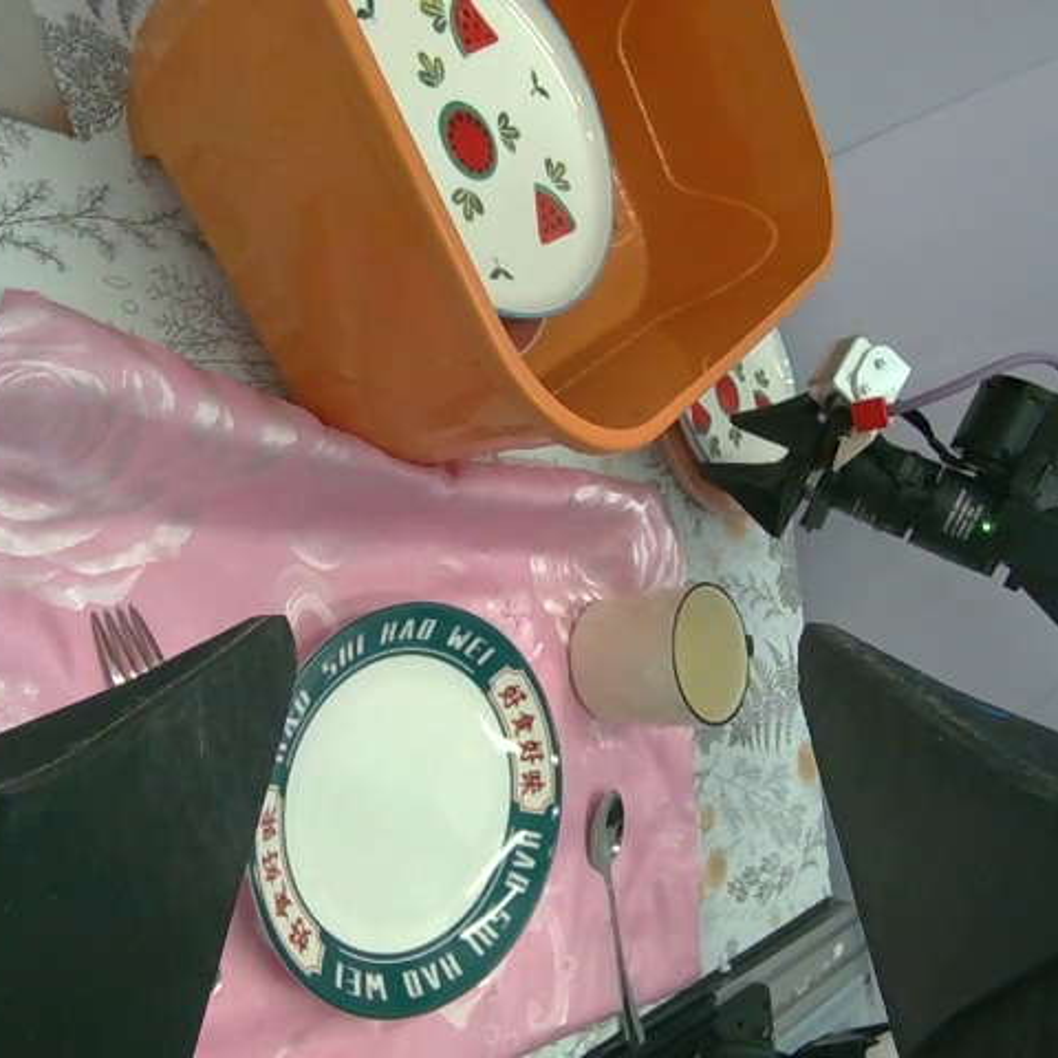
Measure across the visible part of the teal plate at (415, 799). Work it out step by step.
Actual size ~ 19.7 cm
Edges: (359, 1012), (466, 614)
Size in pixels = sqrt((466 - 359)**2 + (1012 - 614)**2) = 412 px
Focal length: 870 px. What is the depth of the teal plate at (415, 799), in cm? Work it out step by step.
Depth = focal length * actual size / size in pixels = 870 * 19.7 / 412 = 41.6 cm
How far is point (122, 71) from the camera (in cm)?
39.0
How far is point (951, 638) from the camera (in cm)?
77.3
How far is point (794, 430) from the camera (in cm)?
60.3
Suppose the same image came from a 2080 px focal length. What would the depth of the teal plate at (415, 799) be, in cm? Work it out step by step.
Depth = focal length * actual size / size in pixels = 2080 * 19.7 / 412 = 99.5 cm
